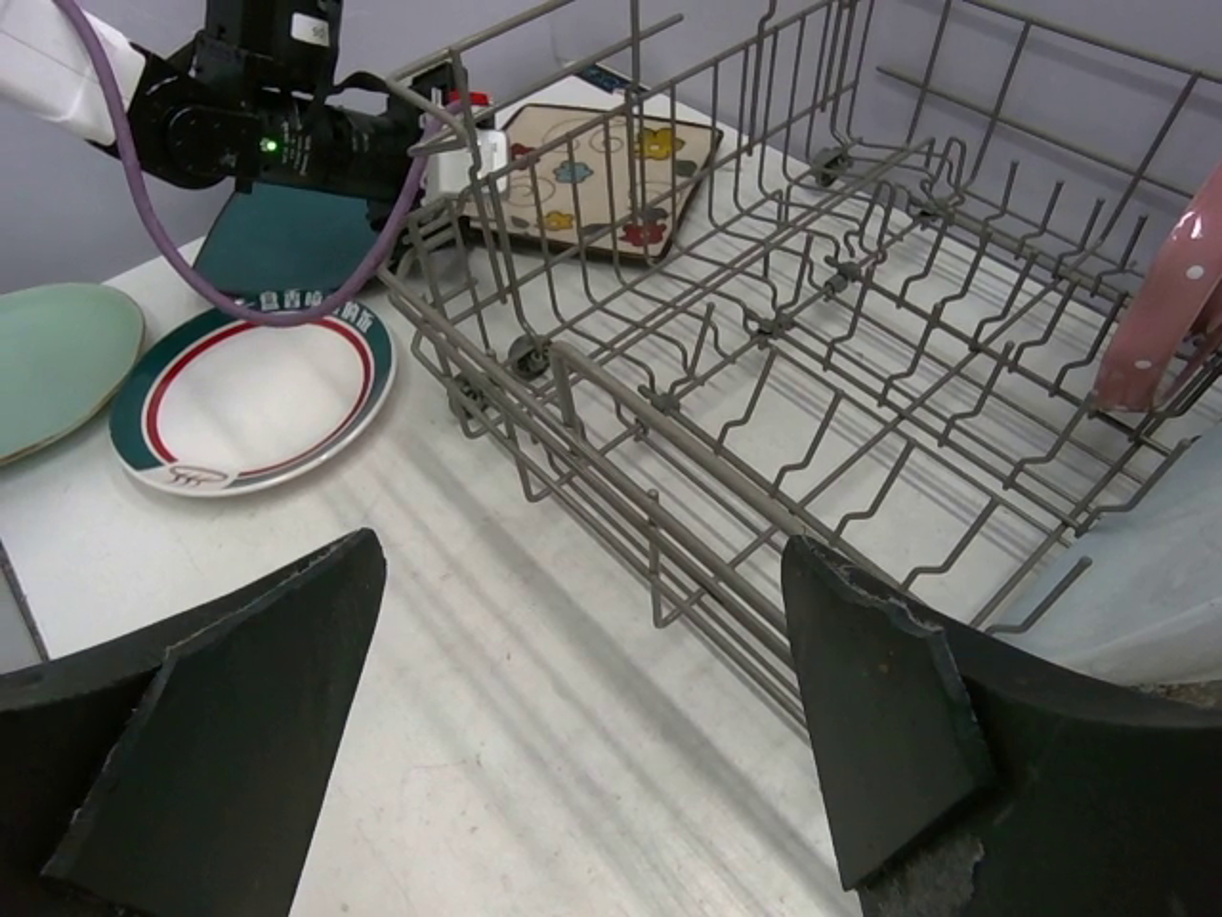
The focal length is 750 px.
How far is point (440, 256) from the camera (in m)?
0.64
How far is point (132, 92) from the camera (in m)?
0.38
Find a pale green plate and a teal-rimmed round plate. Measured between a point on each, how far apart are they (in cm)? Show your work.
Pale green plate: pixel (69, 335), depth ≈ 59.3 cm
Teal-rimmed round plate: pixel (235, 405), depth ≈ 53.7 cm
Gap across the image ≈ 17.5 cm
Depth gap = 59.3 - 53.7 = 5.6 cm
Straight-line distance = √(gap across the image² + depth gap²) = √(17.5² + 5.6²) = 18.4 cm
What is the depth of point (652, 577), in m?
0.34
